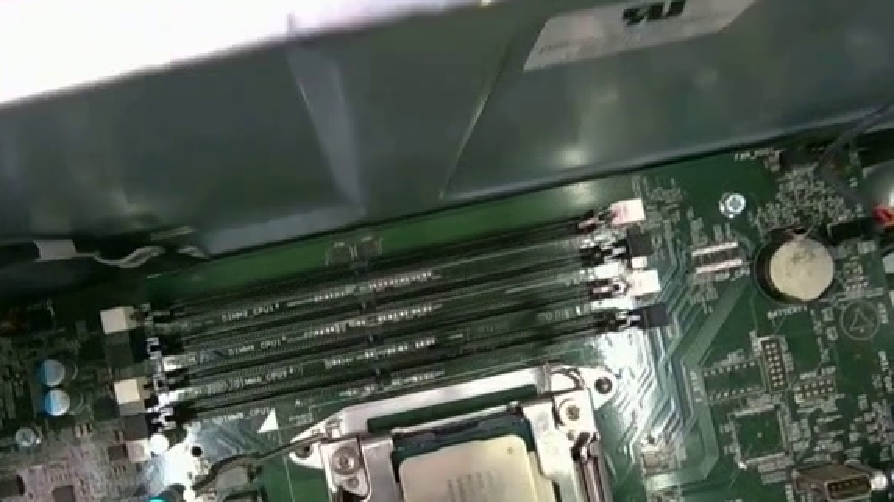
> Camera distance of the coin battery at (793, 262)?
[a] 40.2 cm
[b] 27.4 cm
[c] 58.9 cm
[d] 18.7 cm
d
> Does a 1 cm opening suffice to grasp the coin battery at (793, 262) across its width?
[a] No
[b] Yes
a
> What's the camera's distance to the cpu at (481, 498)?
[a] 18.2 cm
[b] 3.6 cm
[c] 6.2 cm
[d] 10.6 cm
a
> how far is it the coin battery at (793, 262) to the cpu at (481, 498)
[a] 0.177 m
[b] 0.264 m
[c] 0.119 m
c
